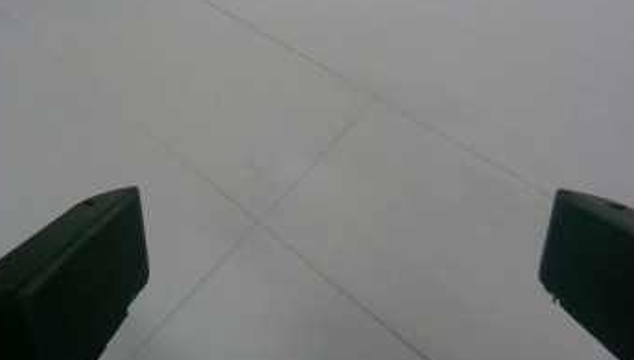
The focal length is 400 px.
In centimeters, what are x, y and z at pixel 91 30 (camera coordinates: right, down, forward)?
(-15.0, -9.9, 25.9)

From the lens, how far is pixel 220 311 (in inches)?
6.73

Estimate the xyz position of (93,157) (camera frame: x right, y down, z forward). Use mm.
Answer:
(-121, -12, 212)

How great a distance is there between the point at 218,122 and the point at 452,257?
13.6 cm

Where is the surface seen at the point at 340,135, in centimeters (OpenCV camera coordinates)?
(1.2, -2.3, 20.8)

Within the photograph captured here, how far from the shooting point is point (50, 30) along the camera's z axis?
0.859ft

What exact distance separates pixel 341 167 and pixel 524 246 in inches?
3.48

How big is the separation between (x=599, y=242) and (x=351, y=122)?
0.475ft

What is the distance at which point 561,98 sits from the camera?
0.690 feet

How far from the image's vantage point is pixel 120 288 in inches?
3.06

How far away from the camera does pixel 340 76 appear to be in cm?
22.7

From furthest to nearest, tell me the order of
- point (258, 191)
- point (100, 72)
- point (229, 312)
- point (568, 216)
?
1. point (100, 72)
2. point (258, 191)
3. point (229, 312)
4. point (568, 216)

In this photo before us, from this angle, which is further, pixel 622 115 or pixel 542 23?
pixel 542 23

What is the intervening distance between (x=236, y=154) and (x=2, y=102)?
0.154 metres

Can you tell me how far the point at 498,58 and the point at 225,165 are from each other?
0.161 m

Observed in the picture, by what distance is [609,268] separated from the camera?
0.249ft

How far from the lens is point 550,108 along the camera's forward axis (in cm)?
20.8

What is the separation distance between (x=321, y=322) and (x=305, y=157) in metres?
0.080

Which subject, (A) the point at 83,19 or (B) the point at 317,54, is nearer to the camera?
(B) the point at 317,54

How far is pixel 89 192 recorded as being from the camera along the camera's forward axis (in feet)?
0.663

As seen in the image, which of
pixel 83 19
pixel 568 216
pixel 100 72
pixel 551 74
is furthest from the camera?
pixel 83 19

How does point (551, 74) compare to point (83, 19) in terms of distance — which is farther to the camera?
point (83, 19)

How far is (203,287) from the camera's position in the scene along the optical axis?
176 mm
